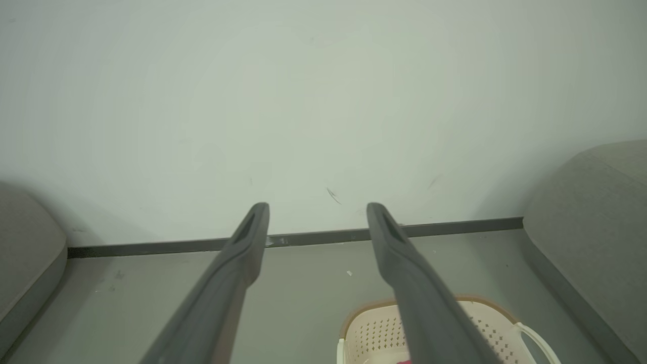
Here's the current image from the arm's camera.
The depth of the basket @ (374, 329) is 42.9 cm.
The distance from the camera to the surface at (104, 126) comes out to 50.1 cm.
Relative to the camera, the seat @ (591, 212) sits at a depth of 41.4 cm.
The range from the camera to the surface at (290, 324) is 52.4 cm.
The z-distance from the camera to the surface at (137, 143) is 52.5 cm.
